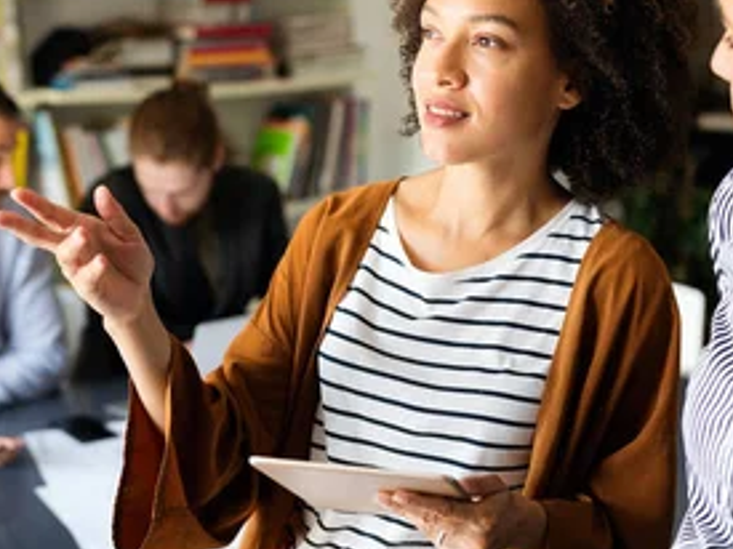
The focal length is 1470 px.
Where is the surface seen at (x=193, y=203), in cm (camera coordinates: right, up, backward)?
(-40, 16, -346)

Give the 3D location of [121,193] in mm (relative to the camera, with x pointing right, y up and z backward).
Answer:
(-575, 190, -3483)

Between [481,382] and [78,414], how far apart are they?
4.58 ft

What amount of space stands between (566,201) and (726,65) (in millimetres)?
535

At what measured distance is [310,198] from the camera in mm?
4890

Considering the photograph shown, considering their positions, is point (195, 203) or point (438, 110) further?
point (195, 203)

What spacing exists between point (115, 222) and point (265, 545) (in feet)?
1.28

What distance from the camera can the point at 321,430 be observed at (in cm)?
163

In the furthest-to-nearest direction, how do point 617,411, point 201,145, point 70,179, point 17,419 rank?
point 70,179 → point 201,145 → point 17,419 → point 617,411

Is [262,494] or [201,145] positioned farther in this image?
[201,145]

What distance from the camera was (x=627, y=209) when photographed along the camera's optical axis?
4.55 m

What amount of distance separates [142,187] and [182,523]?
2016 millimetres

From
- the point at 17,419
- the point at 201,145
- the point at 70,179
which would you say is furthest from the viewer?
the point at 70,179

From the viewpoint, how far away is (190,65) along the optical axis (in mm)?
4550

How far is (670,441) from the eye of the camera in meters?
1.50

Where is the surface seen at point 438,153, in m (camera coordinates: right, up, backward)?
(0.08, 0.13, -1.54)

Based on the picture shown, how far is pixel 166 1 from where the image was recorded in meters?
4.74

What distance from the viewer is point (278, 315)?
165 cm

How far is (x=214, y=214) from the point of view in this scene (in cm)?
354

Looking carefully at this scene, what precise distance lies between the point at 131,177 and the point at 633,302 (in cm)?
221

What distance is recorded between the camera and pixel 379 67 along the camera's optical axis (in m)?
5.13

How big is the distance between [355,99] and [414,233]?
3367 millimetres

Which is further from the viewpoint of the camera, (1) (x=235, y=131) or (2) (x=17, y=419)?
(1) (x=235, y=131)
